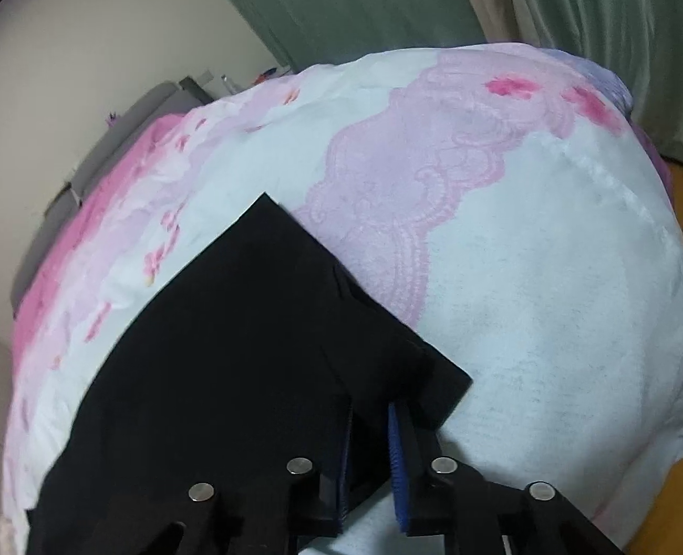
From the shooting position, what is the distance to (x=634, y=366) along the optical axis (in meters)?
0.08

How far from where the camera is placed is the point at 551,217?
0.354 ft

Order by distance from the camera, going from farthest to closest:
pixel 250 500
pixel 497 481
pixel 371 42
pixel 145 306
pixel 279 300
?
pixel 371 42 > pixel 145 306 > pixel 279 300 > pixel 497 481 > pixel 250 500

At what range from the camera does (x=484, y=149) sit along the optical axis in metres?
0.14

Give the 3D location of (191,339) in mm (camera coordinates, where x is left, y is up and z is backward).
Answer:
(90, -34, -175)

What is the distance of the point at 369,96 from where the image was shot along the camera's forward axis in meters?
0.22

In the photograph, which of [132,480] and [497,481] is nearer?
[497,481]

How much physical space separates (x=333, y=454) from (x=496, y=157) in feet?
0.45

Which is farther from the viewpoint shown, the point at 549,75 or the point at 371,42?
the point at 371,42

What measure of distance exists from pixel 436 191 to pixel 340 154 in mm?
83

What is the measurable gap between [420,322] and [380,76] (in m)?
0.22

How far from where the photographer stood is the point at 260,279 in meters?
0.17

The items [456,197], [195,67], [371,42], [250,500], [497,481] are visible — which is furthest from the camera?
[195,67]

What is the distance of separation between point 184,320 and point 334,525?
0.17 metres

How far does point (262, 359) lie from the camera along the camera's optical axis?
0.474 feet

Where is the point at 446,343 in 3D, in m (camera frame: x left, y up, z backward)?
(-0.037, -0.023, -0.110)

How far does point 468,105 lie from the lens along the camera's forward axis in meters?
0.16

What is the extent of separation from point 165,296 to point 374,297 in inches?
6.51

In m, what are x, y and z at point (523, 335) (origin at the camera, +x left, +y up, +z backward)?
(-0.062, -0.019, -0.098)

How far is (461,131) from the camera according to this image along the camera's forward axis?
0.15 m

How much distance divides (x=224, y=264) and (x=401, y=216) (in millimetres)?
116

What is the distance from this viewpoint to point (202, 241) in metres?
0.24
